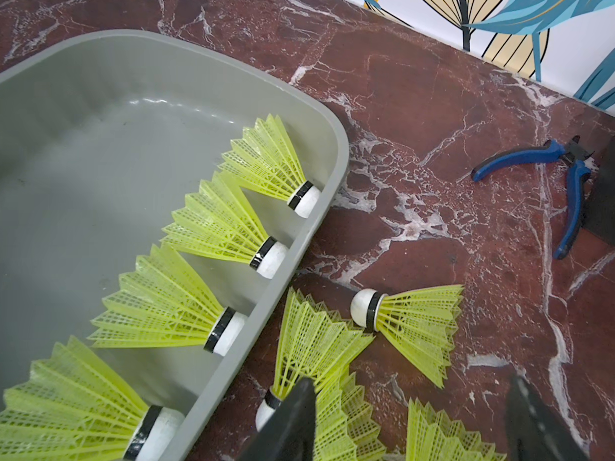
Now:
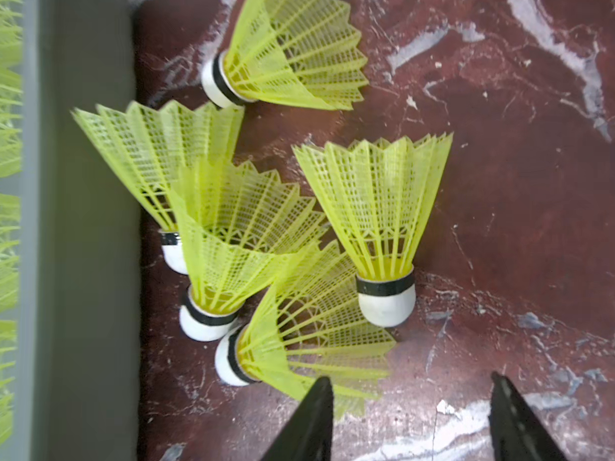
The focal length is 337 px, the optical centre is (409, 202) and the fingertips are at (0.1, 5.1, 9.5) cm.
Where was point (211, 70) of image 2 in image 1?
[370, 300]
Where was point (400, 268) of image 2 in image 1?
out of view
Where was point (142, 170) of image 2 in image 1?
[296, 348]
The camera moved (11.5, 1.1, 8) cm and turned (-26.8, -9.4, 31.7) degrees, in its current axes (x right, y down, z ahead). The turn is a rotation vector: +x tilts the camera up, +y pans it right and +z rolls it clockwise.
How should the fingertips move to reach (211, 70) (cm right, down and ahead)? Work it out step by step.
Match in image 1: (370, 300)
Lens distortion: small
Without the rotation = (370, 300) rotated by (26.8, 9.4, -31.7) degrees = (437, 137)
Parallax in x = 437 - 211 = 226 px
Pixels from centre = 437 - 409 = 28 px
Depth = (focal length * move right - pixels from centre * move ahead) / parallax = (337 * 11.5 - 28 * 8) / 226 = (3875.5 - 224) / 226 = 3651.5 / 226 = 16.2 cm
Right of the camera: about -9.5 cm
Down from the camera: about -5.9 cm
From the fingertips = (right, down, depth) - fingertips = (-9.5, -5.9, 16.2) - (0.1, 5.1, 9.5) = (-9.6, -11.0, 6.7) cm
Between the fingers? no
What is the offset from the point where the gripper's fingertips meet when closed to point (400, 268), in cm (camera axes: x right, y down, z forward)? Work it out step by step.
Match in image 1: out of view, so can't triangulate
Estimated depth: about 14.4 cm
Right of the camera = (x - centre x) * depth / focal length = (400 - 409) * 14.4 / 337 = -0.4 cm
Down from the camera = (y - centre y) * depth / focal length = (268 - 202) * 14.4 / 337 = 2.8 cm
From the fingertips = (right, down, depth) - fingertips = (-0.4, 2.8, 14.4) - (0.1, 5.1, 9.5) = (-0.5, -2.3, 4.9) cm
Between the fingers? no
